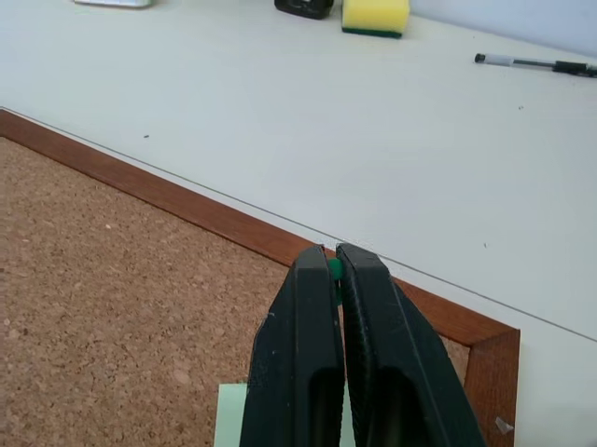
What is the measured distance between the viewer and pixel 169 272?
6.29 inches

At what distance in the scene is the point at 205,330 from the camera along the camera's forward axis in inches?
5.63

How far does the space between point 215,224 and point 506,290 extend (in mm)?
148

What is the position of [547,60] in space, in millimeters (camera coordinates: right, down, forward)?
(266, -172, 376)

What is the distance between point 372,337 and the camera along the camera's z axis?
0.063 meters

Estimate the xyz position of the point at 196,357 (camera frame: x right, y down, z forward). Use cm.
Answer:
(-3.6, 4.9, 13.6)

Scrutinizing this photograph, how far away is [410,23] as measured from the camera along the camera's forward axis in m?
0.427

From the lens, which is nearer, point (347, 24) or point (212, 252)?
point (212, 252)

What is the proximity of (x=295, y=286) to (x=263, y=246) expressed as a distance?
97 millimetres

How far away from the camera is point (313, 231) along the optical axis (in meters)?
0.195

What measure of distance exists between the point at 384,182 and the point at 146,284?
14.9 centimetres

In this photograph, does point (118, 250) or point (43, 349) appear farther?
point (118, 250)

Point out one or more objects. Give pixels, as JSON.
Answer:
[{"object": "tiny green pushpin", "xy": [333, 271]}]

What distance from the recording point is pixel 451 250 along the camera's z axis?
7.68 inches

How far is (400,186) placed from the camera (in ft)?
0.743

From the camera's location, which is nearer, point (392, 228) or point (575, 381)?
point (575, 381)

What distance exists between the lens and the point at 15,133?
21.4 cm
